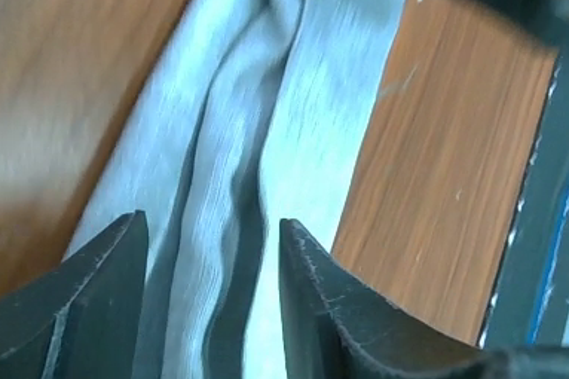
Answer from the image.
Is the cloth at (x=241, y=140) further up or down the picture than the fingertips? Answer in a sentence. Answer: The cloth at (x=241, y=140) is further up in the picture.
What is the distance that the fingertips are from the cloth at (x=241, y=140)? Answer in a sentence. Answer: Measured from the fingertips, the cloth at (x=241, y=140) is 1.7 in away.
